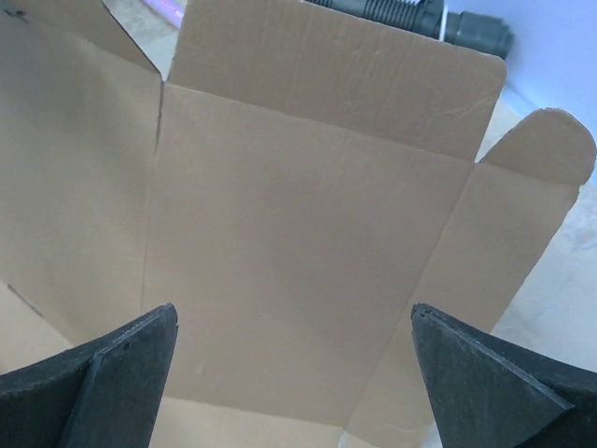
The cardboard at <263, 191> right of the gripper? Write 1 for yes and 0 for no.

0

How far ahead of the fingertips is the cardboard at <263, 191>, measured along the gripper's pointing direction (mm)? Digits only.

104

